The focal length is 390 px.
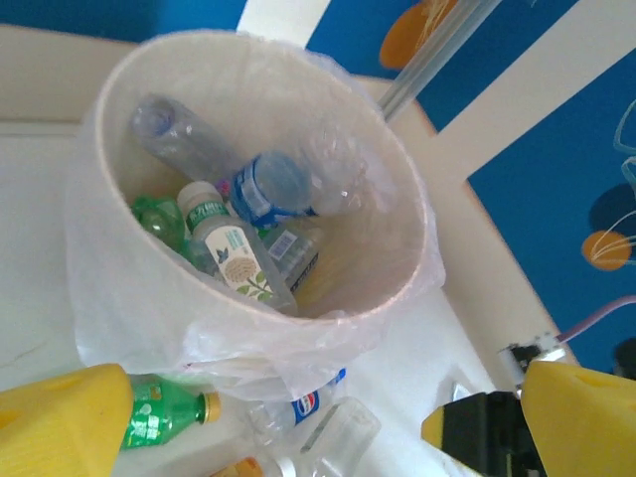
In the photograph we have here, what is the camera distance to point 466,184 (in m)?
0.76

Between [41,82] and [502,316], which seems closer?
[41,82]

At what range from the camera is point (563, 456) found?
8.0 centimetres

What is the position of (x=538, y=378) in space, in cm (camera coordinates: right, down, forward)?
(5.0, 3.2, 8.8)

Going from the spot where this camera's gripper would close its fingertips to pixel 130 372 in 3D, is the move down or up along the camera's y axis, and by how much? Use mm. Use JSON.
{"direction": "down", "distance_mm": 58}

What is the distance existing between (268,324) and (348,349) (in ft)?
0.22

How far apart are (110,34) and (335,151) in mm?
326

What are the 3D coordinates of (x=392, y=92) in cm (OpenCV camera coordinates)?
(15.6, -30.7, 82.6)

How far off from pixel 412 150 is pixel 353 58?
0.794 feet

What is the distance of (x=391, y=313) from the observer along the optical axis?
10.47 inches

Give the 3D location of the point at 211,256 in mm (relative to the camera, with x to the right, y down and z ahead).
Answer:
(-86, 15, 311)

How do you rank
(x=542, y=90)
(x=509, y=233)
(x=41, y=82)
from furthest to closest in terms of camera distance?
(x=509, y=233)
(x=542, y=90)
(x=41, y=82)

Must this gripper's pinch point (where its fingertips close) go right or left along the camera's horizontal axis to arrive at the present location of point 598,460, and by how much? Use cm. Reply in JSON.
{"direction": "right", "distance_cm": 4.9}

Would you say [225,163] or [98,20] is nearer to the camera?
[225,163]

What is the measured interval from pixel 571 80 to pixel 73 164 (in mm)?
680

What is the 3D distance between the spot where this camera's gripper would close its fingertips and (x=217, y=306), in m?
0.12

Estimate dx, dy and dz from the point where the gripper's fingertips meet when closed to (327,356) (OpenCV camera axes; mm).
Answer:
(5, 46, 174)

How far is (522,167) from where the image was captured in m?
0.67

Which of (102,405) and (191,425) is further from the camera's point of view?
(191,425)

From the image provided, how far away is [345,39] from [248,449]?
0.62 meters

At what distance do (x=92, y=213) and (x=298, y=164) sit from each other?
0.846 feet

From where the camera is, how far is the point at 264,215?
1.151 ft

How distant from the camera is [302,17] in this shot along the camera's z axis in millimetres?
576

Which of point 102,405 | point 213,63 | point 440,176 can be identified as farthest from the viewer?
point 440,176

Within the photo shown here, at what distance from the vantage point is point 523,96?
0.66m

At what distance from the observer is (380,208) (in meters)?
0.39

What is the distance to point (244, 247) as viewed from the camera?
317mm
